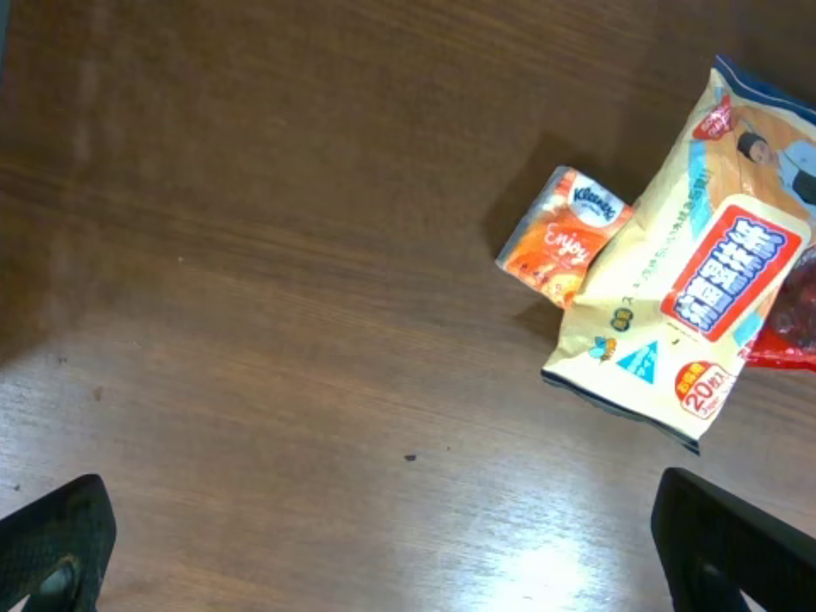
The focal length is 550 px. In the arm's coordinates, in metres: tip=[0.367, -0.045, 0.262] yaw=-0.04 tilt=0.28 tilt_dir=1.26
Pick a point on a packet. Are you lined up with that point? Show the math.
Packet: at (772, 170)
Where the gripper would land: (354, 280)
Offset right in the image ≈ 0.238 m
Offset up in the image ≈ 0.073 m
Image right, in the arm's axes = (cos(yaw), sin(yaw)) = (cos(-0.04), sin(-0.04)) = (0.999, -0.040)
Image up, in the arm's axes = (-sin(yaw), cos(yaw)) = (0.040, 0.999)
Move = offset right × image right + offset up × image up = 0.238 × (0.999, -0.040) + 0.073 × (0.040, 0.999) = (0.241, 0.063) m
Goal = tip + move = (0.367, -0.045) + (0.241, 0.063) = (0.608, 0.018) m
Distance to move = √(0.241² + 0.063²) = 0.249 m
Lined up (within 0.02 m)? 0.249 ≥ 0.02, so no
